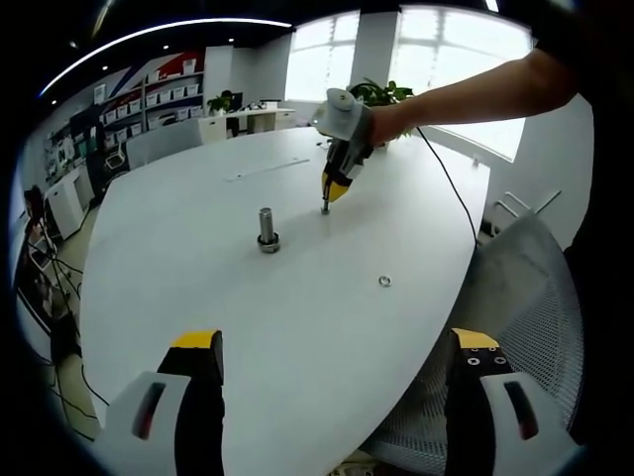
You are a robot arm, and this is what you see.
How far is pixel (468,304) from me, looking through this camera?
about 27.2 cm

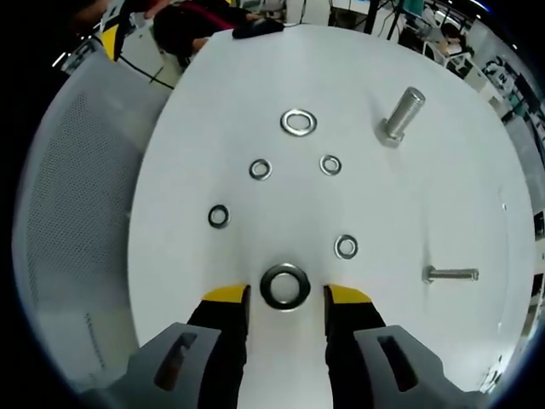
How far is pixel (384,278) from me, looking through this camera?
about 12.2 cm

